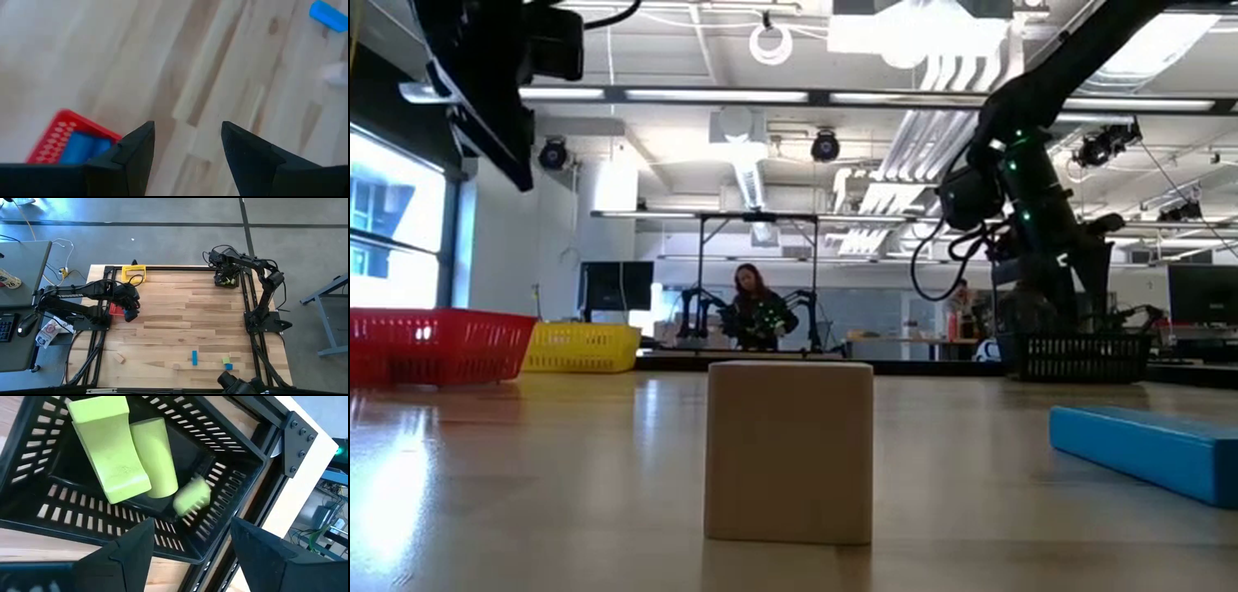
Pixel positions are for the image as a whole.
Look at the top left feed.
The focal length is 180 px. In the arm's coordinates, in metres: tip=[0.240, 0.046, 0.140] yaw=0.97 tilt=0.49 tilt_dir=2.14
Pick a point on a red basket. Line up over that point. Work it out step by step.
Red basket: at (51, 139)
Spot straight below the gripper: (160, 122)
Error right in the picture: about -0.129 m
Error up in the picture: about -0.017 m
Picture right, in the arm's axes = (cos(yaw), sin(yaw)) = (cos(0.97), sin(0.97)) = (0.565, 0.825)
Picture up, in the arm's axes = (-sin(yaw), cos(yaw)) = (-0.825, 0.565)
Move = error right * picture right + error up * picture up = -0.129 * (0.565, 0.825) + (-0.017) * (-0.825, 0.565) = (-0.059, -0.116) m
Target = tip + move = (0.240, 0.046) + (-0.059, -0.116) = (0.181, -0.070) m
Distance to move = sqrt((-0.059)^2 + (-0.116)^2) = 0.130 m
Lined up before moving (within 0.02 m)? 0.130 >= 0.02, so no
